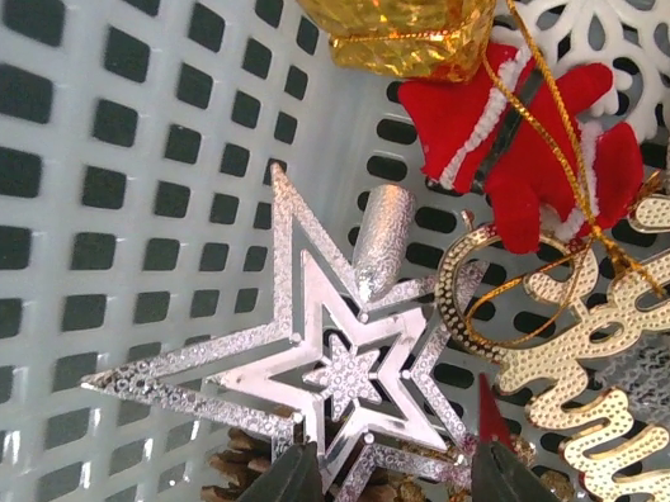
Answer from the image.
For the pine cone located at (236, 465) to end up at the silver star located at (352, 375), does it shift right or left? right
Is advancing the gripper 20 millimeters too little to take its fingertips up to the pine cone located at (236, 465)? no
